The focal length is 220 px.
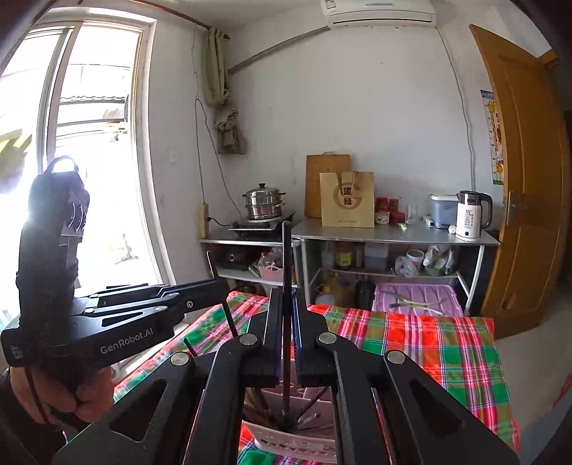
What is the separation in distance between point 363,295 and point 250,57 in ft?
6.780

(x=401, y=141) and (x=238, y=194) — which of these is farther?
(x=238, y=194)

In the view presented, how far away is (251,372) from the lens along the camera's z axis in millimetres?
65

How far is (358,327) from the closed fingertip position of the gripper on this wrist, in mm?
419

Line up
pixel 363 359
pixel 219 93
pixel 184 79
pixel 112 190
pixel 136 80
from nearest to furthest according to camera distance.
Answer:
pixel 363 359
pixel 136 80
pixel 184 79
pixel 219 93
pixel 112 190

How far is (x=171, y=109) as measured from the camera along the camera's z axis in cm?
111.1

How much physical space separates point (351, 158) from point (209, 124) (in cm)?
106.1

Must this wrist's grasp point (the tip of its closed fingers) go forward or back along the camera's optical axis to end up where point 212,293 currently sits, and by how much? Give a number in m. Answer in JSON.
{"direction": "forward", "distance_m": 0.031}

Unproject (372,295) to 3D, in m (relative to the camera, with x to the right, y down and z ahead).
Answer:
(0.620, 0.389, 1.433)

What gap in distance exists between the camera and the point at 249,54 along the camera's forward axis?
4.296 feet

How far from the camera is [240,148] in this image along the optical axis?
1621 mm

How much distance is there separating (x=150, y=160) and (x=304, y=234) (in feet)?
3.330

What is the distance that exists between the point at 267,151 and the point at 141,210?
1.006 metres

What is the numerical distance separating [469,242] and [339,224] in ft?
2.486

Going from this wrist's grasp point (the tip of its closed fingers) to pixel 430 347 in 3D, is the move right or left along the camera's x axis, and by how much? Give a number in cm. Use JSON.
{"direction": "right", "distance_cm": 31.7}

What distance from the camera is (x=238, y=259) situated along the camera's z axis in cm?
153.3

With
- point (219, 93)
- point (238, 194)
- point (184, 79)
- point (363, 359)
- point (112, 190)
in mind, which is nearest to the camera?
point (363, 359)

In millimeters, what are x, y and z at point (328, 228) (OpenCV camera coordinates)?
(254, -68, 1264)

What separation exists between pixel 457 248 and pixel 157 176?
6.449ft

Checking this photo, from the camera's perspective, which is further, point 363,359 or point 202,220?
point 202,220

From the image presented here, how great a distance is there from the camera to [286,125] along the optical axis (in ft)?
4.839

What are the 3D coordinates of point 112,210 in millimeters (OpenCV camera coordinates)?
(-2546, -443, 2507)

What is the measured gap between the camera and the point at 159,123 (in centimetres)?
106.3

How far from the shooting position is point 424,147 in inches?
44.47

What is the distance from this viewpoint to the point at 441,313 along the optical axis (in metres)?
0.906

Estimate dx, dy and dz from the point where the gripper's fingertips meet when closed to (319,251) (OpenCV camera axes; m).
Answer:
(0.234, 0.039, 1.339)
